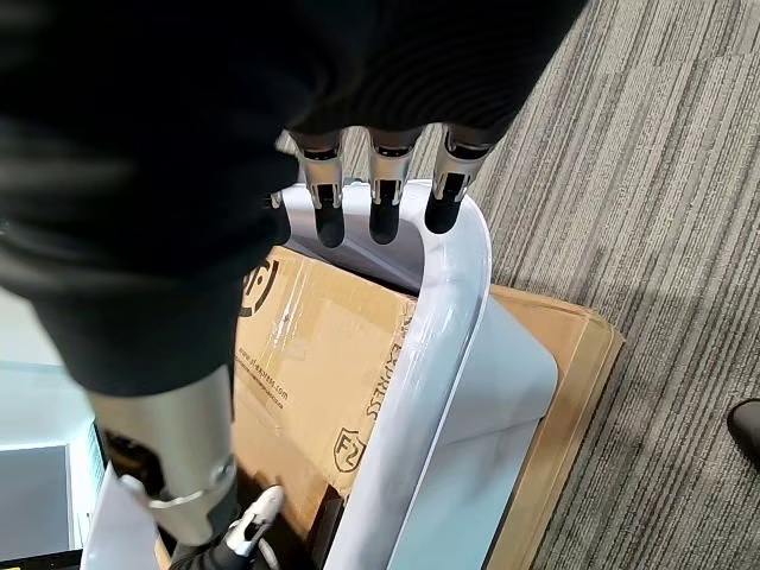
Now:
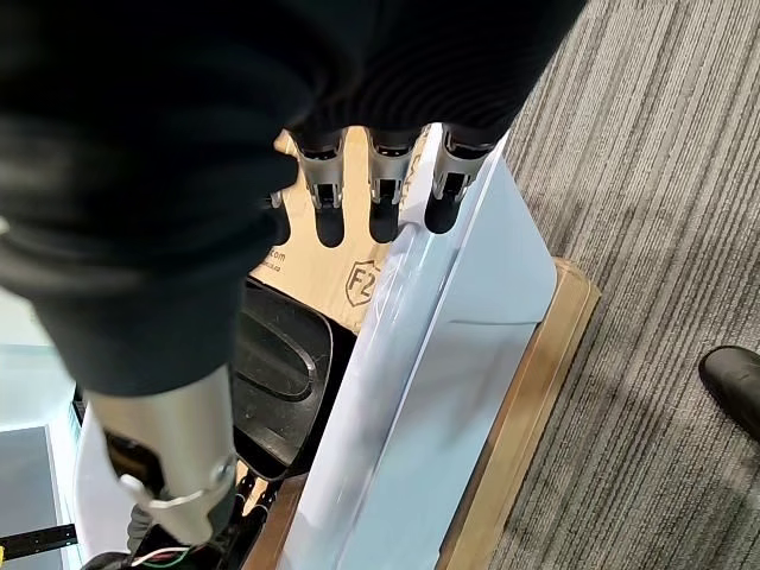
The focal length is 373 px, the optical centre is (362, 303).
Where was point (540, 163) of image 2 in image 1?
[561, 209]
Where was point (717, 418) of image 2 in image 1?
[749, 473]
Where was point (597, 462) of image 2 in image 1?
[624, 514]
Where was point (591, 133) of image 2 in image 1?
[612, 182]
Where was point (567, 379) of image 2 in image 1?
[591, 425]
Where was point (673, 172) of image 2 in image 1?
[696, 222]
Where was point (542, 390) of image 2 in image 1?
[564, 437]
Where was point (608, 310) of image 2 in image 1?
[633, 356]
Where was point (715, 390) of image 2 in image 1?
[745, 444]
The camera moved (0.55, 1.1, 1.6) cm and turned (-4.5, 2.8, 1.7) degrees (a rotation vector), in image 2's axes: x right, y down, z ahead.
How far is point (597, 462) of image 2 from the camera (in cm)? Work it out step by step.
Match in image 1: (624, 514)
Lens distortion: small
Corrected for the turn = (624, 514) rotated by (4.5, -2.8, -1.7) degrees = (594, 464)
Shift in x = 594 - 597 = -3 px, too small to triangulate
Depth by eye ≈ 49.6 cm
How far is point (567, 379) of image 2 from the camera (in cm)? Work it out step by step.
Match in image 1: (591, 425)
Lens distortion: small
Corrected for the turn = (591, 425) rotated by (4.5, -2.8, -1.7) degrees = (565, 384)
Shift in y = 384 - 379 = 5 px, too small to triangulate
Depth by eye ≈ 52.3 cm
